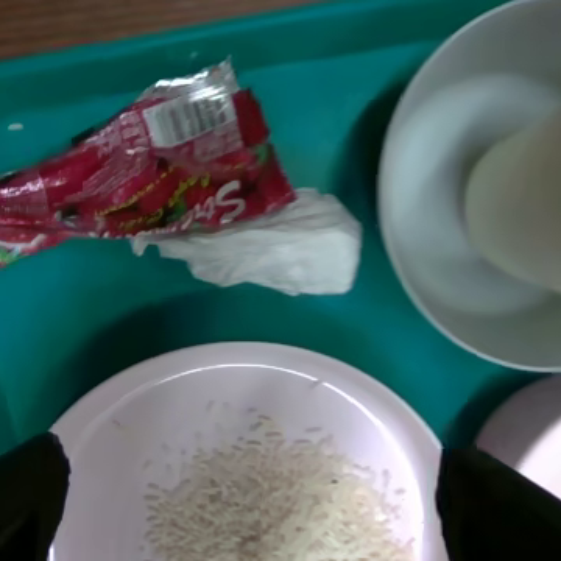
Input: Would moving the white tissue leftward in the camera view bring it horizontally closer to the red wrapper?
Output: Yes
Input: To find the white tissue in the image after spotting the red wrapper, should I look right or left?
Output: Right
